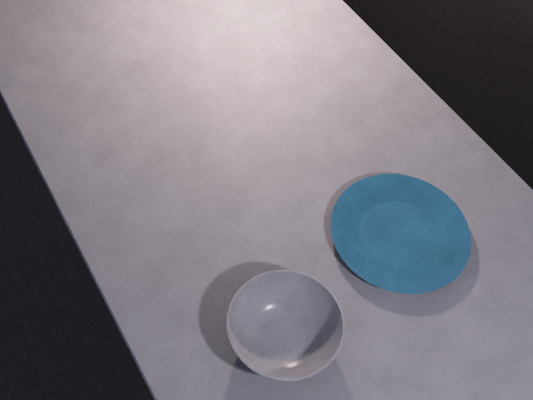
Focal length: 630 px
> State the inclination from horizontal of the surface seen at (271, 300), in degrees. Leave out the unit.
43
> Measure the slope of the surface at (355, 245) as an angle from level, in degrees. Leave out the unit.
17
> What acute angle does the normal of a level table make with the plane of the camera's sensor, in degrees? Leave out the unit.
55
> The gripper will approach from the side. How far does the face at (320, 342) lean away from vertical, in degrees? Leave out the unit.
49
